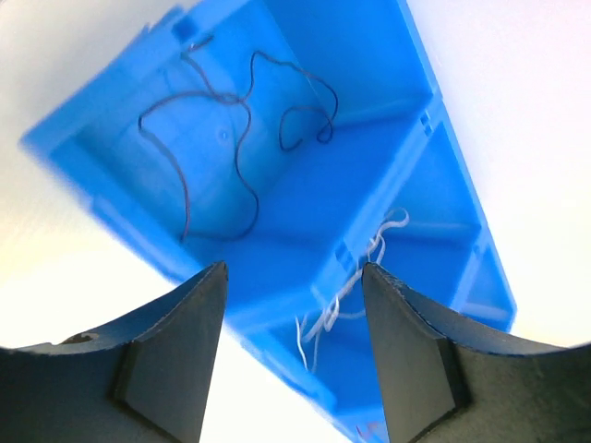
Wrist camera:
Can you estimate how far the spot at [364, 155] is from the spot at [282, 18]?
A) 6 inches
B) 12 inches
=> A
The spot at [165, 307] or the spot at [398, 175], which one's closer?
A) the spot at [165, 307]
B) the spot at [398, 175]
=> A
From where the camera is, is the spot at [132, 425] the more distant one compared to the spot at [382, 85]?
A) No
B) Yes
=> A
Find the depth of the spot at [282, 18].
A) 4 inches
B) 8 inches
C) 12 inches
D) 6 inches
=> C
